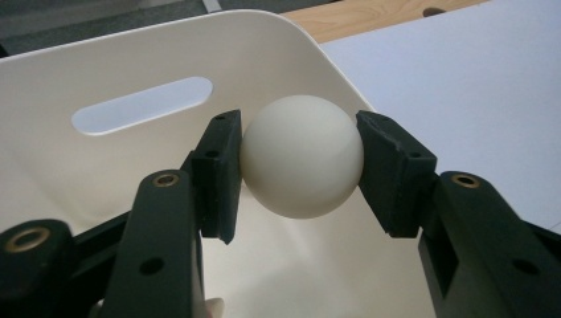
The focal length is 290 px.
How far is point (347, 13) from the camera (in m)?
0.447
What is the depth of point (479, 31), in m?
0.420
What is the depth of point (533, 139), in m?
0.324
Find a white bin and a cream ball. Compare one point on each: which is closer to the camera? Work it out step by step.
White bin: at (98, 73), depth ≈ 14.7 cm
Cream ball: at (302, 157), depth ≈ 9.7 cm
Depths: 9.7 < 14.7
Answer: cream ball
